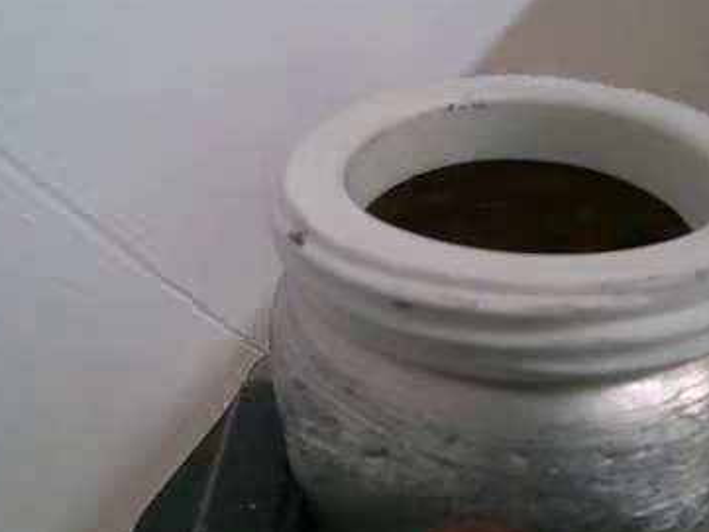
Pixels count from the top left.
Q1. Depth reading at the open jar near 533,428? In cm, please.
A1. roughly 5.3 cm

Q2. Farther one, the point at 32,34 or the point at 277,324?
A2. the point at 32,34

Q3. what is distance of the point at 50,163 to the camera
In cm, please.
A3. roughly 55.8 cm

Q4. Tell me how far into the scene the point at 173,193 sits, measured from the camera. In cm, please.
A4. roughly 58.8 cm

Q5. For this image, determine the depth of the point at 364,12. In cm, please.
A5. roughly 60.5 cm

Q6. Range to the point at 574,95? In cm, please.
A6. roughly 6.7 cm

Q7. The open jar near 533,428 is how far from the point at 574,95? In cm, please.
A7. roughly 3.1 cm

Q8. Along the viewing direction, how far away is the point at 148,63? In cm, please.
A8. roughly 56.4 cm

